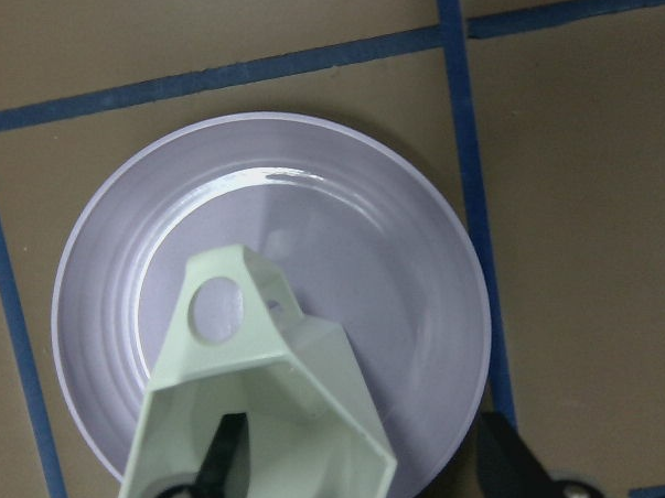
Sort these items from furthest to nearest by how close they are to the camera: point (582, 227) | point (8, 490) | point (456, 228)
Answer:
point (8, 490) → point (582, 227) → point (456, 228)

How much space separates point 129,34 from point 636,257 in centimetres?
26.2

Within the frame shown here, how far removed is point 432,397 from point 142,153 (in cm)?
17.4

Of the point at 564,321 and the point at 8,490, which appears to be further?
the point at 8,490

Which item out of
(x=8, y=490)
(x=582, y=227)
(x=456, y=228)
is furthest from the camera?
(x=8, y=490)

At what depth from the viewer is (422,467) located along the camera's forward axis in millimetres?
238

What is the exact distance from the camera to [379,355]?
250mm

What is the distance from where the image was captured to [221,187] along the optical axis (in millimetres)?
240

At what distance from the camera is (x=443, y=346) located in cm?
24.1

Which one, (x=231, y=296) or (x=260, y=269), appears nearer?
(x=260, y=269)

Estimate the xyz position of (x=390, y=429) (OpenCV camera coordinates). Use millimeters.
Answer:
(29, 88, 251)

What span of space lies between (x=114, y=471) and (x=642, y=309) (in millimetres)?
263

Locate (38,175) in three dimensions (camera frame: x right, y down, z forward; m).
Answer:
(-0.146, -0.036, 0.251)

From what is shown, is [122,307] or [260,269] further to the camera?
[122,307]

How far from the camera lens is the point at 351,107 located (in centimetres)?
23.9

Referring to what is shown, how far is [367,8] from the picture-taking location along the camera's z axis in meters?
0.23

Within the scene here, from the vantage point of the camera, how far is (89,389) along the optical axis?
0.803 feet

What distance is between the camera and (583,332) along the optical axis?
0.25 metres

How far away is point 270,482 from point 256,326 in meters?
0.08

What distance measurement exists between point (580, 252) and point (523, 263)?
0.03 meters

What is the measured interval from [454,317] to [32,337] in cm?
21.4

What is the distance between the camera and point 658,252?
0.789ft

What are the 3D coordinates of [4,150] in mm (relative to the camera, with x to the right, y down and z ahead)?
(-162, -49, 250)
